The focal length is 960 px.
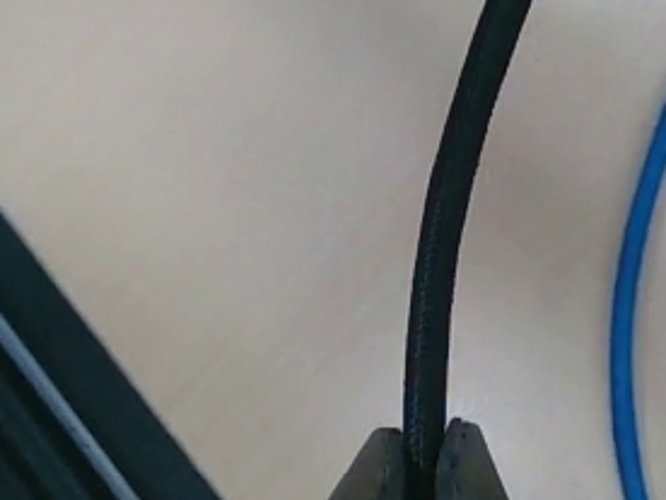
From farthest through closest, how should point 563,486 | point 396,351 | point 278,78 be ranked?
point 278,78, point 396,351, point 563,486

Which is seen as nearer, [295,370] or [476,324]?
[476,324]

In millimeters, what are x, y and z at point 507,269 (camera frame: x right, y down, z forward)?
(46, 5, 249)

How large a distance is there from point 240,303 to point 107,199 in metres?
0.057

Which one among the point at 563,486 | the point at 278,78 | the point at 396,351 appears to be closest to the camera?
the point at 563,486

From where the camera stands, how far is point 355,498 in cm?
11.0

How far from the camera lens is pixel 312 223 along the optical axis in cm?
27.5

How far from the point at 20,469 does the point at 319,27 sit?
160 millimetres

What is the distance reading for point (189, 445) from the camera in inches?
11.16

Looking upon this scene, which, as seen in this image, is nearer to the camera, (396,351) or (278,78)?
(396,351)

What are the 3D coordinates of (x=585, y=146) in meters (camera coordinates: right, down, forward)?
(0.066, -0.027, 0.245)

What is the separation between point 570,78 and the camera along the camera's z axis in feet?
0.815

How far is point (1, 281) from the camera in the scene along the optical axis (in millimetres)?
321

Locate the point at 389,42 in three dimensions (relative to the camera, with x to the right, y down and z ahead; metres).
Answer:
(0.016, -0.057, 0.271)

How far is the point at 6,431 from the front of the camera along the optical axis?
0.307m

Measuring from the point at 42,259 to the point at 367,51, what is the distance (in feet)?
0.403

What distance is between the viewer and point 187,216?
0.293 meters

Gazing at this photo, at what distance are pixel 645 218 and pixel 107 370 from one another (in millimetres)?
167

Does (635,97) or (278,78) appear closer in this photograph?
(635,97)

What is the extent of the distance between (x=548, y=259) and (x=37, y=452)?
0.167 m

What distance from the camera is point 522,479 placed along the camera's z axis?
241 mm

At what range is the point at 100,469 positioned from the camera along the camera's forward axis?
0.980 ft

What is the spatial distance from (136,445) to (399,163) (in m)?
0.116
